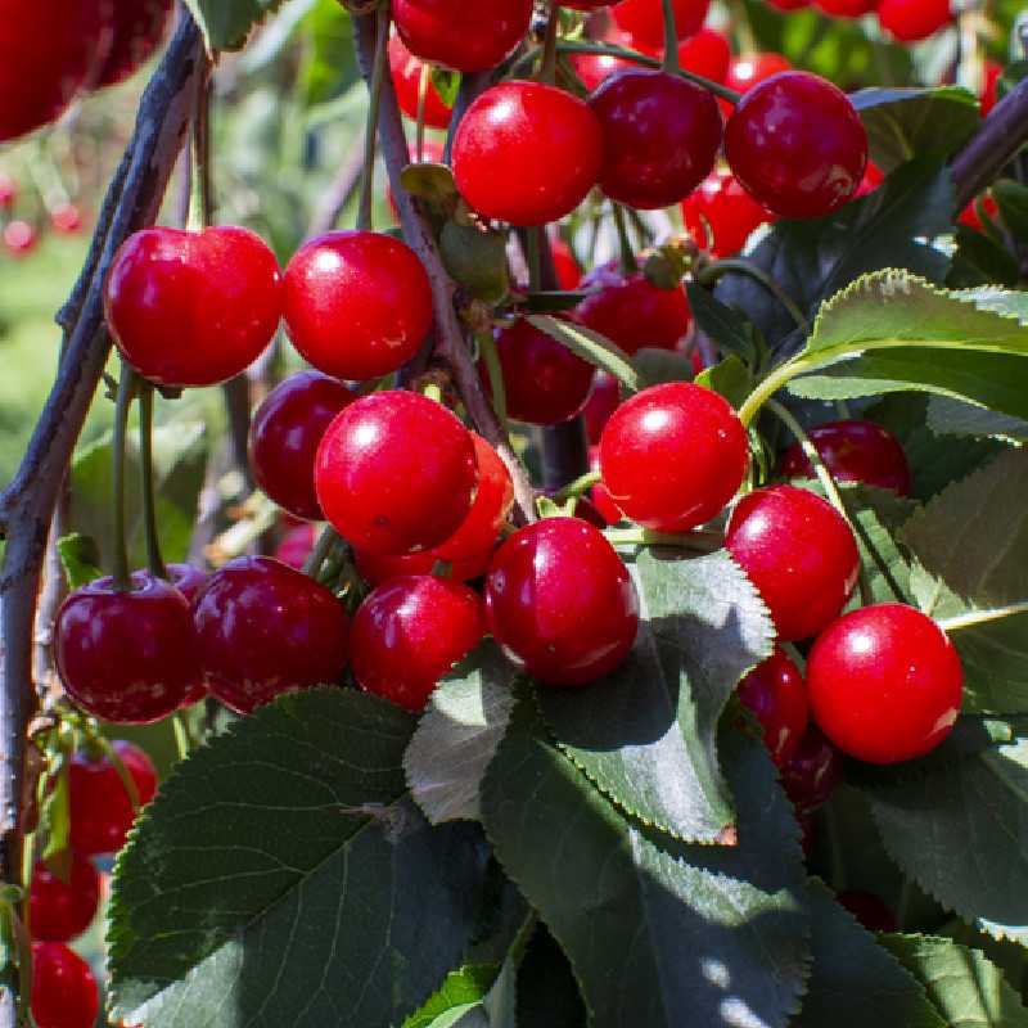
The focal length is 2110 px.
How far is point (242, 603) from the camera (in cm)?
26.7
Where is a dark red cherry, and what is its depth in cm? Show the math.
Position in the image: (193, 303)
Endpoints: (107, 318), (280, 288)
Size in the image = √((280 − 107)² + (318 − 288)²) = 176 px
Real size ≈ 2.2 cm
Depth = focal length × real size ÷ size in the image = 2110 × 2.2 ÷ 176 = 26.4 cm
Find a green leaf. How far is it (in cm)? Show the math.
Position in the image: (670, 695)
Endpoints: (634, 814), (713, 554)
Size in the image = √((713 − 634)² + (814 − 554)²) = 272 px
Real size ≈ 3.1 cm
Depth = focal length × real size ÷ size in the image = 2110 × 3.1 ÷ 272 = 24.0 cm
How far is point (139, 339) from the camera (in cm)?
25.5
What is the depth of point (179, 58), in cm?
26.0
